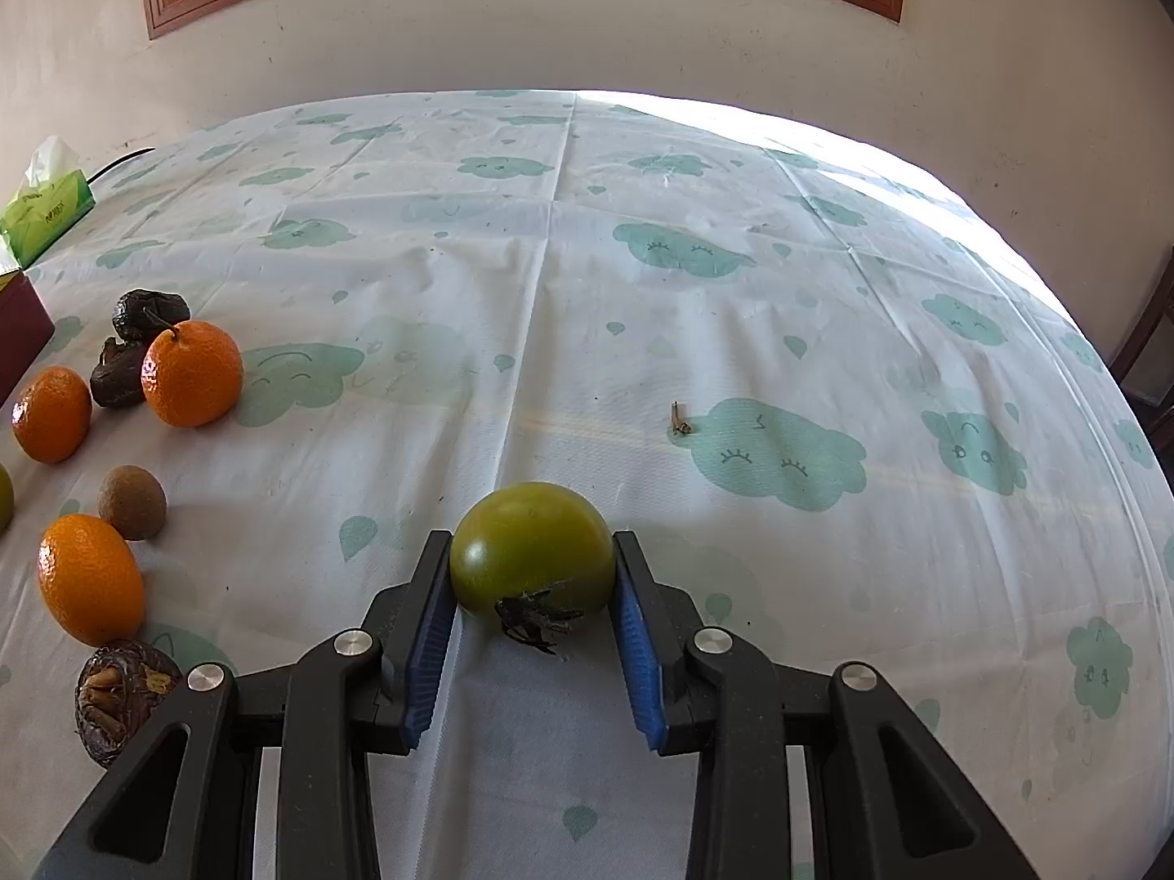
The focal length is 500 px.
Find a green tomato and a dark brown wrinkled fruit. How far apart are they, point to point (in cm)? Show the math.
Green tomato: at (527, 537), depth ≈ 9.7 cm
Dark brown wrinkled fruit: at (114, 382), depth ≈ 15.3 cm
Difference in the image plane ≈ 17.4 cm
Depth difference = 15.3 − 9.7 = 5.6 cm
Straight-line distance = √(difference in the image plane² + depth difference²) = √(17.4² + 5.6²) = 18.3 cm
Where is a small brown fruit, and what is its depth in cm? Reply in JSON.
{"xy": [132, 504], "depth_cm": 11.5}
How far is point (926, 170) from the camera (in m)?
0.703
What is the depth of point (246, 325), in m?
0.197
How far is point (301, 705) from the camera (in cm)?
6.0
